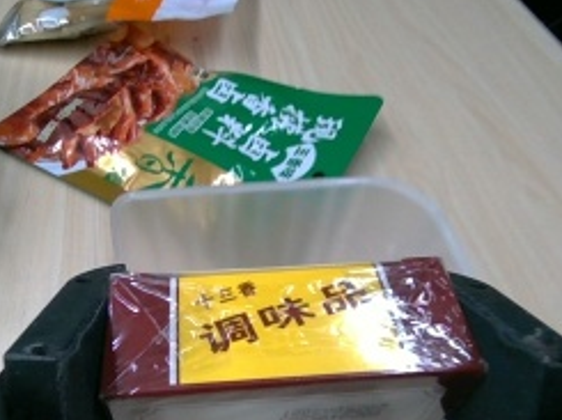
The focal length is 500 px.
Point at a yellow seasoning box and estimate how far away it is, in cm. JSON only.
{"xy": [287, 372], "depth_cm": 6.6}
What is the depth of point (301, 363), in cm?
6.6
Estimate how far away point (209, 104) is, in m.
0.353
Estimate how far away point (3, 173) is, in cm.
32.8
